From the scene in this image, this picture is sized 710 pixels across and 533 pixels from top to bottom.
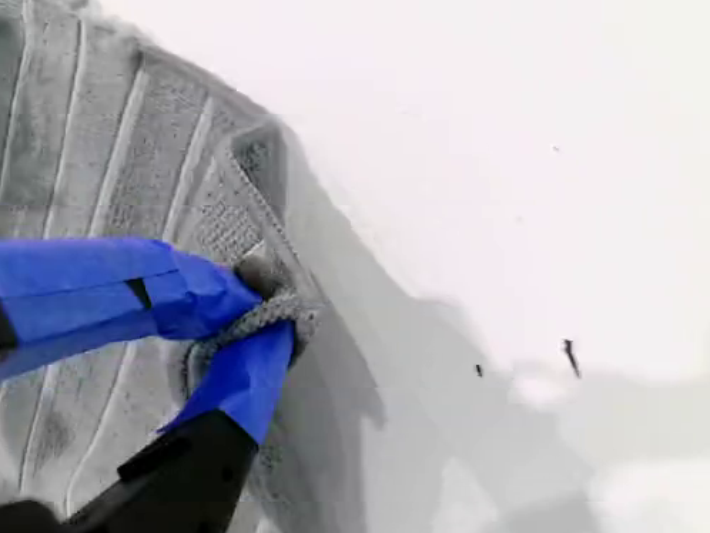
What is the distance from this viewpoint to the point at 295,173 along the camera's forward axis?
186 mm

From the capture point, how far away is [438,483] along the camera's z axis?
182 mm

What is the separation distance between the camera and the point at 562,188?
160mm

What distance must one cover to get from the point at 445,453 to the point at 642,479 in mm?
49

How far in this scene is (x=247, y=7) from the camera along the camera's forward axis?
18.6 centimetres

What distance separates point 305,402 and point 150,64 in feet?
0.35

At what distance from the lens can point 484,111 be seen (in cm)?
16.5

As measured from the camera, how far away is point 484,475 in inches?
6.97

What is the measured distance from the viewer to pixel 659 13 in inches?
5.83

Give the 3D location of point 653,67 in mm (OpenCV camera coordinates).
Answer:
(68, -46, 150)

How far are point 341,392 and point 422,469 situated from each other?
3.1 cm

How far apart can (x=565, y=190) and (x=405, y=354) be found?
0.200 feet

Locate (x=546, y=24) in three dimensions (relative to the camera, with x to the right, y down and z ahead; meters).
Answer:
(0.046, -0.059, 0.157)

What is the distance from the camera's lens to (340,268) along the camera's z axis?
0.18 metres

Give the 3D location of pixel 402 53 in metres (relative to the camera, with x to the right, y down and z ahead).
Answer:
(0.013, -0.057, 0.171)

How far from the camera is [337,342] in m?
0.19

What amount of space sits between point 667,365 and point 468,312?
4.8 cm

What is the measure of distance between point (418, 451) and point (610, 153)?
9.4cm
